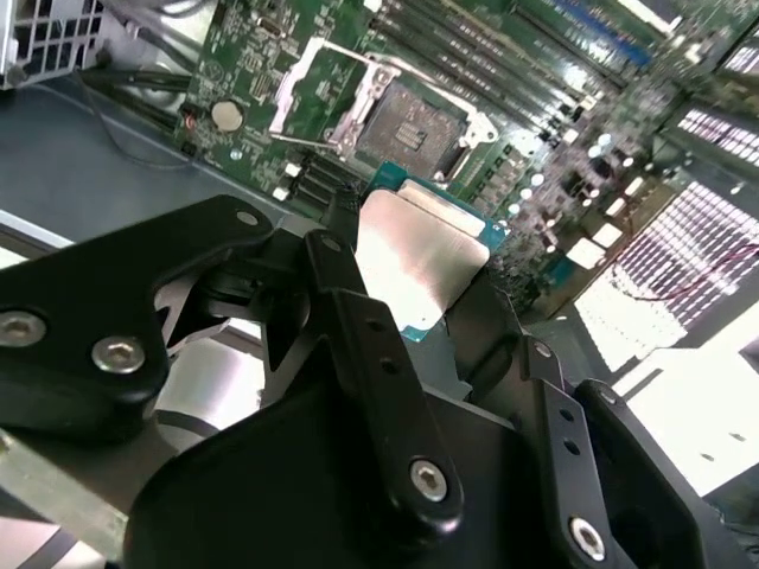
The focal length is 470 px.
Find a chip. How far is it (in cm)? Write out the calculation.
Position in the image: (412, 133)
Edge pixels: (374, 114), (451, 158)
Apparent size = √((451 − 374)² + (158 − 114)²) = 89 px
Physical size ≈ 6.1 cm
Distance from the camera = focal length × physical size ÷ apparent size = 470 × 6.1 ÷ 89 = 32.2 cm
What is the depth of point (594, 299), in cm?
33.0
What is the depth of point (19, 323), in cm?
6.0
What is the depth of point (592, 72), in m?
0.297
